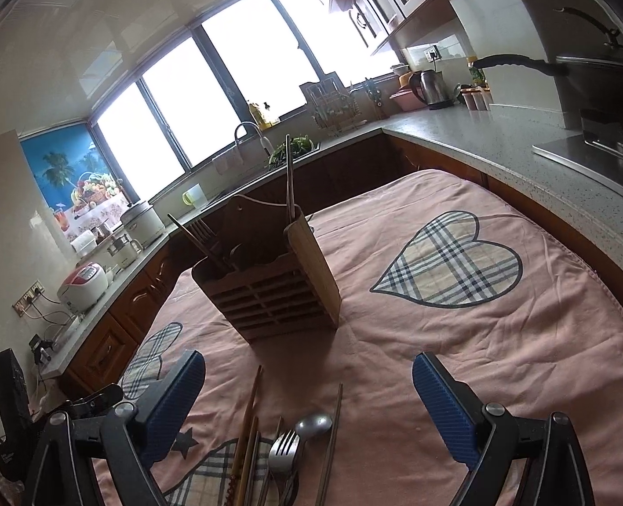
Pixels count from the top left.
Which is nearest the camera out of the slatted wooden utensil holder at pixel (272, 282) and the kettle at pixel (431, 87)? the slatted wooden utensil holder
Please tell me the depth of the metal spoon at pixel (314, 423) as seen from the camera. 21 centimeters
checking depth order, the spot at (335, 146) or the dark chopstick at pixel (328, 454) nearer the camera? the dark chopstick at pixel (328, 454)
